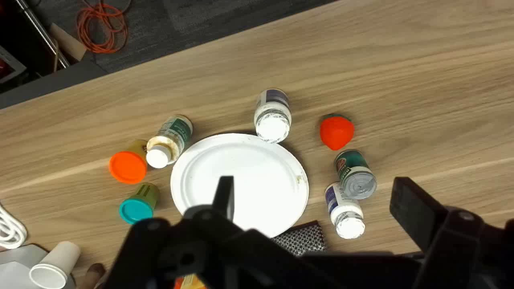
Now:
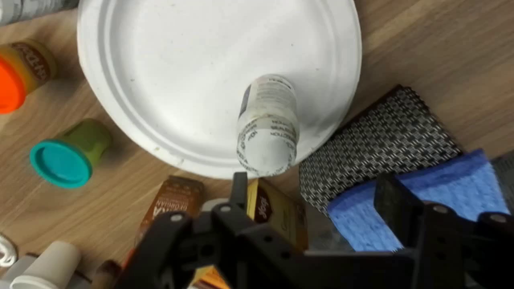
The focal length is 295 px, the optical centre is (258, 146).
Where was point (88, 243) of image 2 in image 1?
[91, 248]
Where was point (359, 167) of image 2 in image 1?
hidden
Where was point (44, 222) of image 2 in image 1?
[69, 227]
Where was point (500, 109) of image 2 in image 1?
[354, 243]
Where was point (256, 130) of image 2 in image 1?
hidden
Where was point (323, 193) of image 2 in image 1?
hidden
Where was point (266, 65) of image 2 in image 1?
[262, 194]
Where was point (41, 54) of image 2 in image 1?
hidden
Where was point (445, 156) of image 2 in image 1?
hidden
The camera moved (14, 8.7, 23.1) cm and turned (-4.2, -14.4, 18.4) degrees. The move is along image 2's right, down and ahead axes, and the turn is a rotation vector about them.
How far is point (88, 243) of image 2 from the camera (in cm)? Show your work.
In image 1: (91, 248)
Lens distortion: small
With the camera's turn undone = (91, 248) rotated by (4.2, 14.4, -18.4) degrees = (212, 248)
Shift in x = 212 - 88 = 124 px
Pixels from centre = 212 - 258 = -46 px
Depth = (focal length * move right - pixels from centre * move ahead) / shift = (295 * 14 - (-46) * 23.1) / 124 = (4130 - (-1062.6)) / 124 = 5192.6 / 124 = 41.9 cm
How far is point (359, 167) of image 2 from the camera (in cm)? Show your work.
In image 1: hidden, so can't triangulate
Depth by eye ~ 22.1 cm
